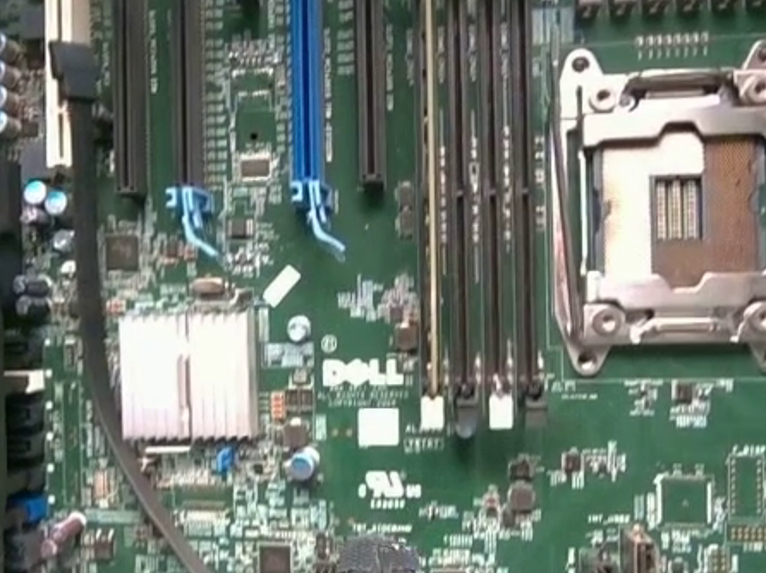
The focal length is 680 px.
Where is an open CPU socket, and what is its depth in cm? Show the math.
Position in the image: (680, 208)
Opposite edges: (675, 69), (685, 343)
Size in the image = √((685 - 675)² + (343 - 69)²) = 274 px
Real size ≈ 8.4 cm
Depth = focal length × real size / size in the image = 680 × 8.4 / 274 = 20.8 cm
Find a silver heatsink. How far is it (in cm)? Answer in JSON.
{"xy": [186, 374], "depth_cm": 22.2}
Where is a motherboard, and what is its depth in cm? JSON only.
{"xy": [354, 378], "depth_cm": 22.3}
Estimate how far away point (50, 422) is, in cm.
23.6
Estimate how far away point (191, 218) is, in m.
0.217
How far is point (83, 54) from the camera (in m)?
0.215
